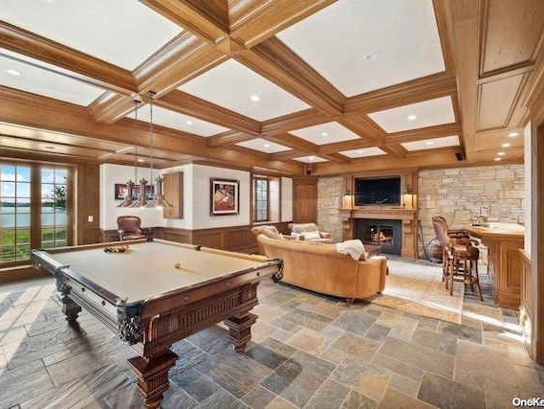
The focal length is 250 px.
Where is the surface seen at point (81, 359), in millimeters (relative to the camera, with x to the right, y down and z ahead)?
(-1815, 1481, 2447)

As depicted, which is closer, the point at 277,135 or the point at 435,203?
the point at 277,135

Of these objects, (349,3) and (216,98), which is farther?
(216,98)

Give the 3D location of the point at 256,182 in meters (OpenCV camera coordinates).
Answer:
(-0.46, -0.69, 7.82)

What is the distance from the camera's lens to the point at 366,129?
13.9 feet

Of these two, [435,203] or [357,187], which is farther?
[357,187]

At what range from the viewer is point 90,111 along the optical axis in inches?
143

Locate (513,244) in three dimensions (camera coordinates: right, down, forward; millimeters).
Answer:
(3285, 544, 3317)

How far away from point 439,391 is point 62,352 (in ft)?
11.3

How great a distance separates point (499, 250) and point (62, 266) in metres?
5.33

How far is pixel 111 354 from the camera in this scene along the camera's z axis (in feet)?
8.28

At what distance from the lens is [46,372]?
7.46 feet

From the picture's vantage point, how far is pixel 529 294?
2.66 m

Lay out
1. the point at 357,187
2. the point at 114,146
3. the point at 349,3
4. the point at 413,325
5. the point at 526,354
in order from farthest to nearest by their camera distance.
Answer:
1. the point at 357,187
2. the point at 114,146
3. the point at 413,325
4. the point at 526,354
5. the point at 349,3

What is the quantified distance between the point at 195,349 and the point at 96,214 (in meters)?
4.82

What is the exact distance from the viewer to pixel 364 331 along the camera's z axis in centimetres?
287

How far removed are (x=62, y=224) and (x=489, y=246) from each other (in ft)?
26.7

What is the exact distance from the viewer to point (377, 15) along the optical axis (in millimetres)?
1786

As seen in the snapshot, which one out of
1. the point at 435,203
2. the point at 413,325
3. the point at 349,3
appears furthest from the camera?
the point at 435,203

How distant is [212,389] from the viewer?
204 cm

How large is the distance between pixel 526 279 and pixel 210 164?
5.82 metres

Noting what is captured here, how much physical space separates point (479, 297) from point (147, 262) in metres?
4.66

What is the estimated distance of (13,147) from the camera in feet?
14.9
